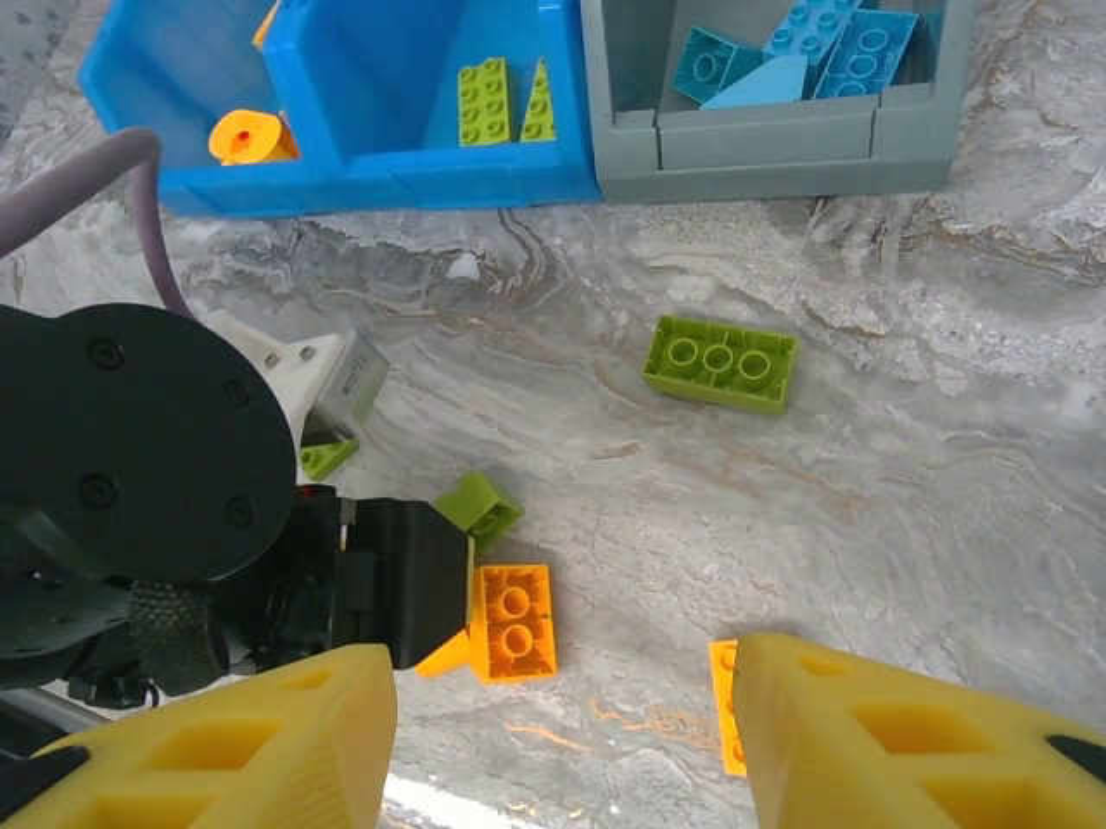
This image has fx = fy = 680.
Tell me how wide the green lego is.
3.6 cm
Estimate depth: the green lego.
31.0 cm
The green lego: how long?
6.4 cm
